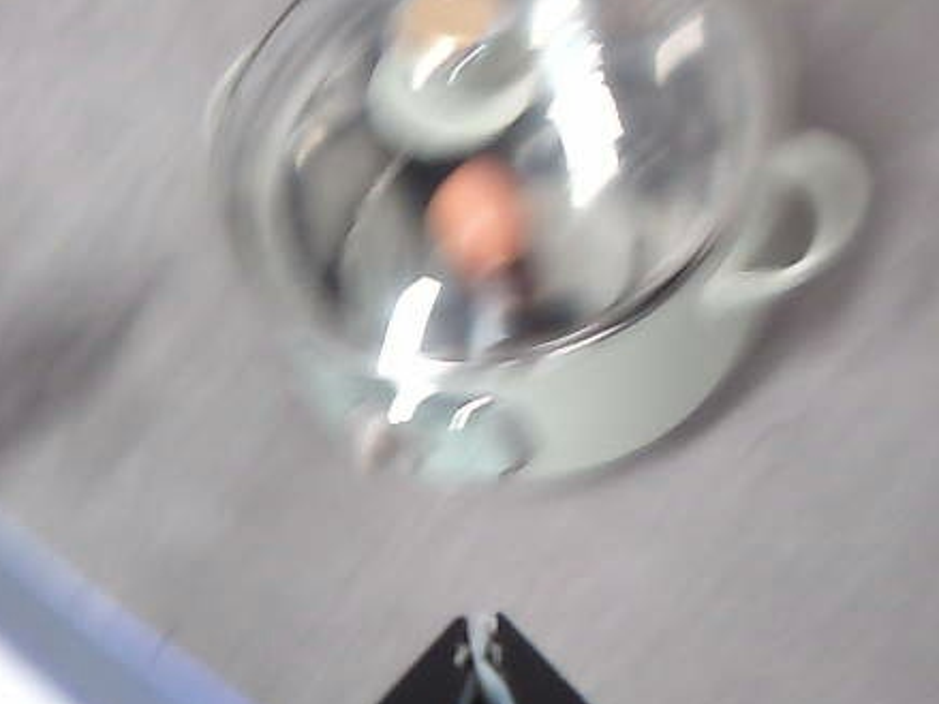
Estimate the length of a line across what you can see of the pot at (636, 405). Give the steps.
True span ≈ 23.1 cm
Edges: (299, 338), (757, 18)
Span in pixels = √((757 − 299)² + (338 − 18)²) = 559 px
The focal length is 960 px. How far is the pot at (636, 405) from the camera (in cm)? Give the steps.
Distance from the camera = focal length × true span / span in pixels = 960 × 23.1 / 559 = 39.7 cm
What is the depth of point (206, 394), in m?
0.569
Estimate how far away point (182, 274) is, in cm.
60.7
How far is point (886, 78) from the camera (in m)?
0.552
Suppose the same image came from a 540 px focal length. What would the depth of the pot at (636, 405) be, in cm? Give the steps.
Distance from the camera = focal length × true span / span in pixels = 540 × 23.1 / 559 = 22.3 cm
